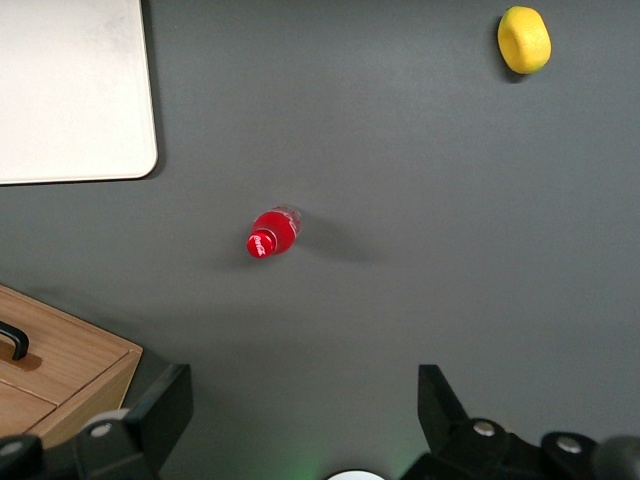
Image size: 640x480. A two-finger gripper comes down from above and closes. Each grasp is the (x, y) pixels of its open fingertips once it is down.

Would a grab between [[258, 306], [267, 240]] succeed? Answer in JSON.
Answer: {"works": false, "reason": "finger_hits_object"}

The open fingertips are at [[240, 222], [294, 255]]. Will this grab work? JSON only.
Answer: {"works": true}

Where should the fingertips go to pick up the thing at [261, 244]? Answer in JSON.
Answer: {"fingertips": [[252, 220], [287, 256]]}

